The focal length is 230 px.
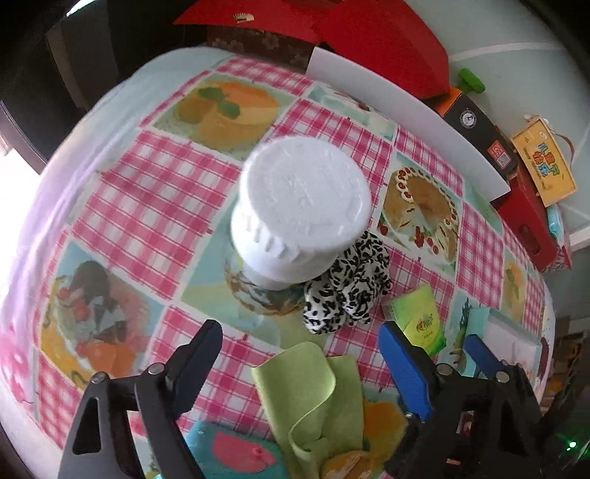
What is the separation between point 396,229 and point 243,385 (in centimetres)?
19.3

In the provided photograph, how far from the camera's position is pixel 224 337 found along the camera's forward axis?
0.15 meters

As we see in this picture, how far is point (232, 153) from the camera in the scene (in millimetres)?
181

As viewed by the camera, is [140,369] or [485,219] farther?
[485,219]

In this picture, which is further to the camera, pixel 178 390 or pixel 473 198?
pixel 473 198

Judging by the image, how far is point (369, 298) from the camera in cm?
14.8

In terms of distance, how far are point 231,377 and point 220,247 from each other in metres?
0.10

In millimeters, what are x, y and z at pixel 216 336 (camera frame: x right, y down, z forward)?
(-42, 40, 107)

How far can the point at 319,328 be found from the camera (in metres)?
0.15

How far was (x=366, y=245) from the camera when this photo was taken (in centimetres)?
16.2

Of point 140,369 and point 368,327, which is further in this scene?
point 368,327

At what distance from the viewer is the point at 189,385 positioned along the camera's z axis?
74mm

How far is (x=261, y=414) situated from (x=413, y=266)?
7.44 inches

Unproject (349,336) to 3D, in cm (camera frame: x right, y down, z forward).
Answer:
(4.1, 6.2, 17.2)

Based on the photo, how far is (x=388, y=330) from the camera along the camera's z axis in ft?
0.34

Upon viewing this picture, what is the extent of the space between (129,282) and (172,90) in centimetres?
22.1

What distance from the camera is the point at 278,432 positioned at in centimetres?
13.4
